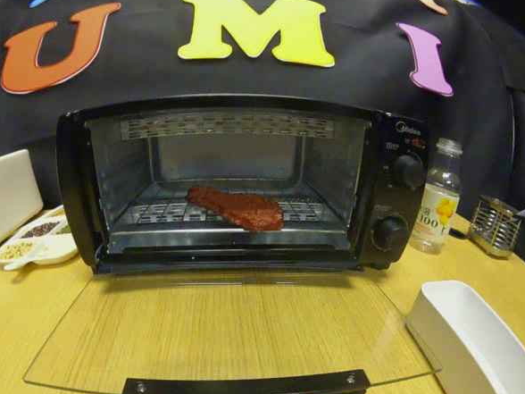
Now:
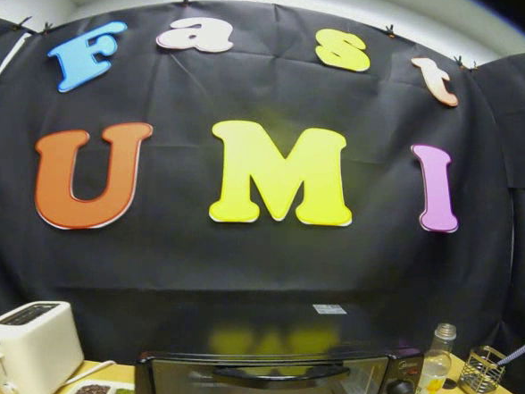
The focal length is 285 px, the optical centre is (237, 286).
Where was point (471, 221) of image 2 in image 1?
[468, 99]
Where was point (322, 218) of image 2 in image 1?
[302, 58]
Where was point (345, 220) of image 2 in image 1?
[328, 62]
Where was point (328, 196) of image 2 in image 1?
[307, 42]
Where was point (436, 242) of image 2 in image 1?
[430, 103]
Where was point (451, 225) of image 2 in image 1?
[446, 90]
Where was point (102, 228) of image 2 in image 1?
[64, 82]
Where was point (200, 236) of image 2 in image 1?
[168, 72]
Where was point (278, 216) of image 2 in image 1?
[252, 53]
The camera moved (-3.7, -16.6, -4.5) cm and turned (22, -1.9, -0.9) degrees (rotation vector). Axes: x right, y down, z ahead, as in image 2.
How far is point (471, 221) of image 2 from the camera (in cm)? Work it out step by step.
Match in image 1: (468, 99)
Lens distortion: too large to triangulate
Estimated depth: about 59.5 cm
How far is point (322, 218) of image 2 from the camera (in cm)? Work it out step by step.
Match in image 1: (302, 58)
Lens distortion: too large to triangulate
Estimated depth: about 60.3 cm
